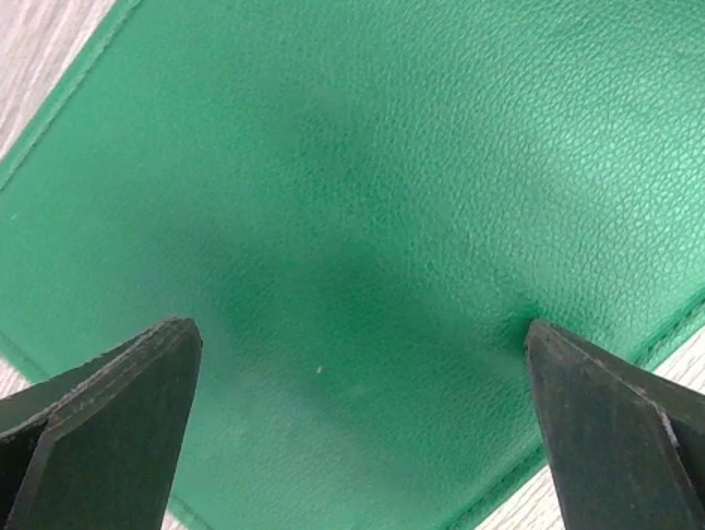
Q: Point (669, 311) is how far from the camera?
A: 0.140 m
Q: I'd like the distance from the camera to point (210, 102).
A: 0.154 m
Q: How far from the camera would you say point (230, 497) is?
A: 0.172 m
